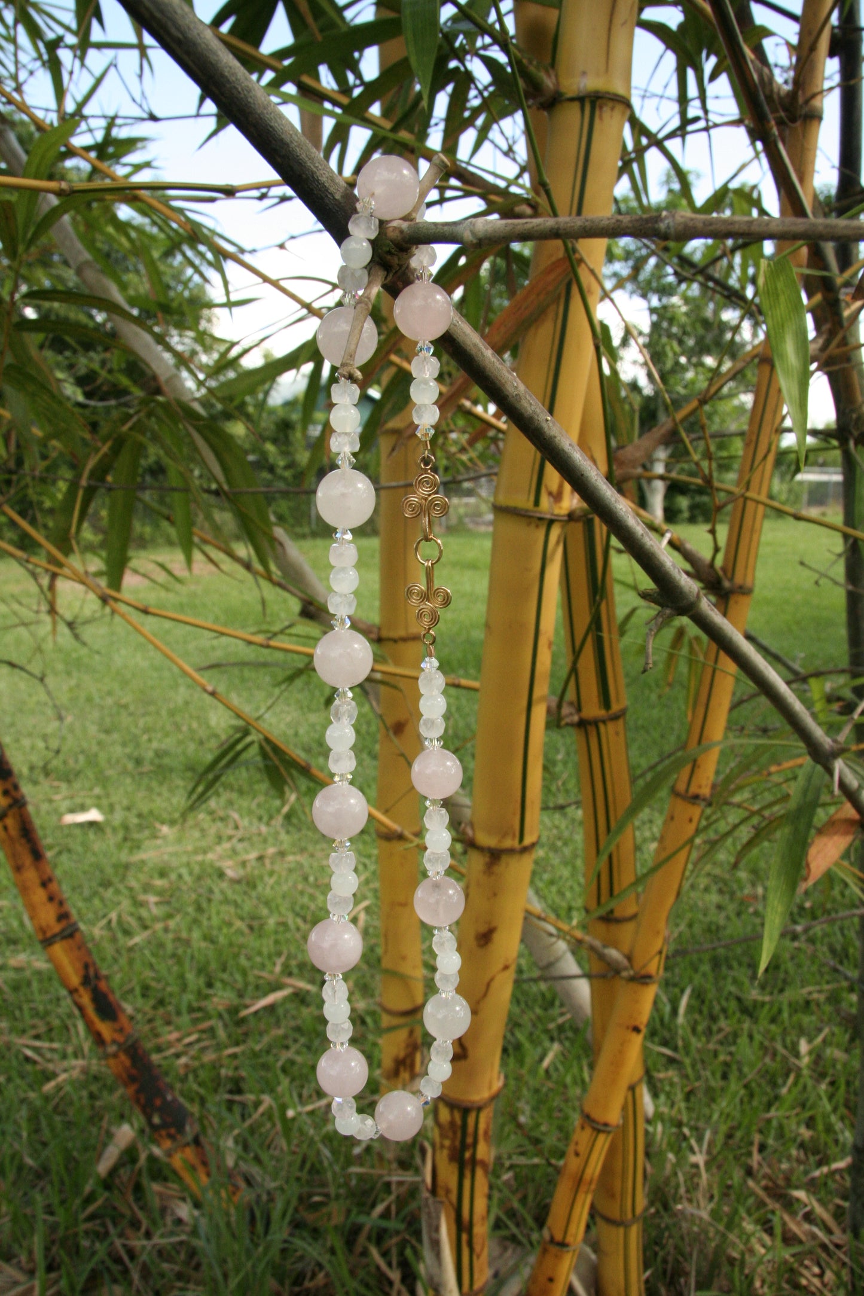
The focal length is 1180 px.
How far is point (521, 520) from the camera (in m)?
0.45
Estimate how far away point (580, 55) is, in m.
0.42
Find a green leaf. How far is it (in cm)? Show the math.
Location: (790, 857)
Edge pixels: (759, 973), (814, 764)
Span in pixels = √((814 - 759)² + (973 - 764)²) = 216 px
Real span ≈ 8.0 cm
Distance from the camera = focal length × real span / span in pixels = 1180 × 8.0 / 216 = 43.7 cm
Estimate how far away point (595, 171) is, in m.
0.43
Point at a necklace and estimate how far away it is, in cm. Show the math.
Location: (354, 661)
Edge pixels: (385, 156), (385, 1136)
Span in pixels = 1136 - 156 = 980 px
Real span ≈ 28.0 cm
Distance from the camera = focal length × real span / span in pixels = 1180 × 28.0 / 980 = 33.7 cm
